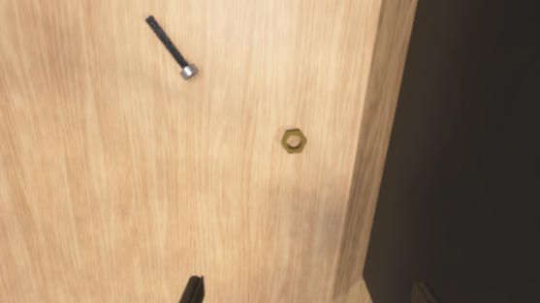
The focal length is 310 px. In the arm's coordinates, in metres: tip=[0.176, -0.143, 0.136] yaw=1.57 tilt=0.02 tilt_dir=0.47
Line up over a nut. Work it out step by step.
Nut: pixel (294, 148)
Where the gripper would land: (290, 153)
Error right in the picture ≈ 0.004 m
Error up in the picture ≈ 0.004 m
Picture right, in the arm's axes = (cos(yaw), sin(yaw)) = (cos(1.57), sin(1.57)) = (0.001, 1.000)
Picture up, in the arm's axes = (-sin(yaw), cos(yaw)) = (-1.000, 0.001)
Move = error right × picture right + error up × picture up = 0.004 × (0.001, 1.000) + 0.004 × (-1.000, 0.001) = (-0.004, 0.004) m
New position = tip + move = (0.176, -0.143) + (-0.004, 0.004) = (0.172, -0.139) m
Distance to move = √((-0.004)² + 0.004²) = 0.006 m
Already lined up (within 0.02 m)? 0.006 < 0.02, so yes
